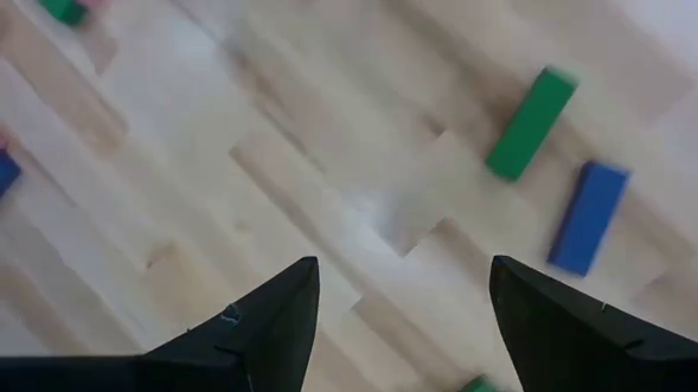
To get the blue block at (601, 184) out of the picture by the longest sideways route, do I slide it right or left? Left
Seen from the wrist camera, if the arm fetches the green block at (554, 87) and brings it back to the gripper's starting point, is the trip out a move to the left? No
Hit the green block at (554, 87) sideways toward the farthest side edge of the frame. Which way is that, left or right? Left
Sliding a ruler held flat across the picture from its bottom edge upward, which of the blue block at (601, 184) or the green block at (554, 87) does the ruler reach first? The blue block
